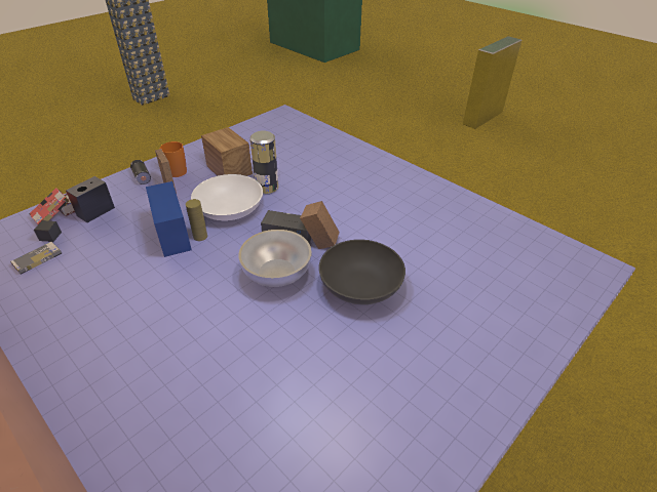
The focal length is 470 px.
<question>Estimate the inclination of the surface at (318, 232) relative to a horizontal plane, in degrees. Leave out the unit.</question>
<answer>90</answer>
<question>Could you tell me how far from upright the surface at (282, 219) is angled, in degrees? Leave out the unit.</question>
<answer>90</answer>
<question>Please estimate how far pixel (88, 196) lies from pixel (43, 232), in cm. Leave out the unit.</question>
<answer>10.8</answer>
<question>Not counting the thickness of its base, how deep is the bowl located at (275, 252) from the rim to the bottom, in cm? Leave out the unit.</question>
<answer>4.7</answer>
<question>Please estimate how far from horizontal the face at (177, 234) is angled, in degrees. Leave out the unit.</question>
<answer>90</answer>
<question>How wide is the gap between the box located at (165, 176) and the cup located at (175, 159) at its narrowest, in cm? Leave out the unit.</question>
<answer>1.5</answer>
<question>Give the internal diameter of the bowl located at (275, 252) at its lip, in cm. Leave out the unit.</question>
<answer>12.0</answer>
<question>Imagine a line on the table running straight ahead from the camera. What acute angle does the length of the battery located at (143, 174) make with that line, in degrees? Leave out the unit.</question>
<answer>29</answer>
